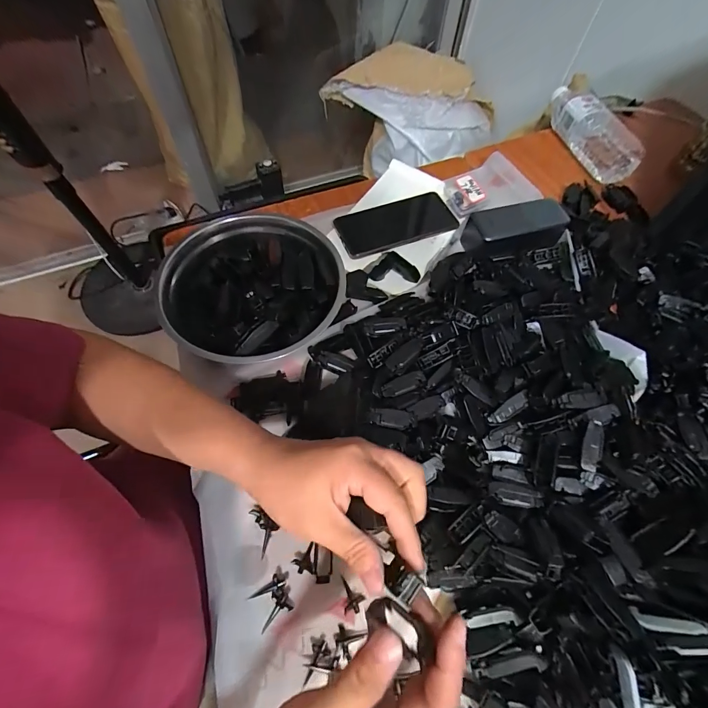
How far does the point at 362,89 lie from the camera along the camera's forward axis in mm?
996

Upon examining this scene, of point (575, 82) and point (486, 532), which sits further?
point (575, 82)

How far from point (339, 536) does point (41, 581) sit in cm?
14.7

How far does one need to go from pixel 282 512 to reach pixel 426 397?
0.196 meters

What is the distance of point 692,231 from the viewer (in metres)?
0.484

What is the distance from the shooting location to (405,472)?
0.774ft

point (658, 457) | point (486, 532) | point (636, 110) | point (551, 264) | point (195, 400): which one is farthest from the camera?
point (636, 110)

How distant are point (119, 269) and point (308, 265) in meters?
0.868

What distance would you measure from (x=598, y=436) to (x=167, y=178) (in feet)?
5.204

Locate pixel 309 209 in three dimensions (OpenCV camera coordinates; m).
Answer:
(-0.065, -0.212, 0.532)

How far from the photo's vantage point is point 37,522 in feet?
0.600

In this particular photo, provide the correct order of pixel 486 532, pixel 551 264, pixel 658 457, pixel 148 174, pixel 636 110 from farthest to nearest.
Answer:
pixel 148 174 > pixel 636 110 > pixel 551 264 > pixel 658 457 > pixel 486 532

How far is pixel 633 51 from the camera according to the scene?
0.860 metres

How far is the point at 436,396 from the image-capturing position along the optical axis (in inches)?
14.95

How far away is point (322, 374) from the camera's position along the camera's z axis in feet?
1.341

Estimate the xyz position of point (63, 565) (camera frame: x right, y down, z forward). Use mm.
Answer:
(-145, 106, 181)

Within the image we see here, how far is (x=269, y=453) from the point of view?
0.242 meters

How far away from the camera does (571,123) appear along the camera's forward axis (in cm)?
58.3

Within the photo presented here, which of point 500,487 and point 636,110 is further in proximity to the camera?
point 636,110

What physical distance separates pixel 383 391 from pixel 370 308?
12.2 cm

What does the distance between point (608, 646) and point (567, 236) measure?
1.482 ft

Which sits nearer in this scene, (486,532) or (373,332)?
(486,532)

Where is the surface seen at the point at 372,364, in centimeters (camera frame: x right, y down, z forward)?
(1.9, 1.1, 38.4)
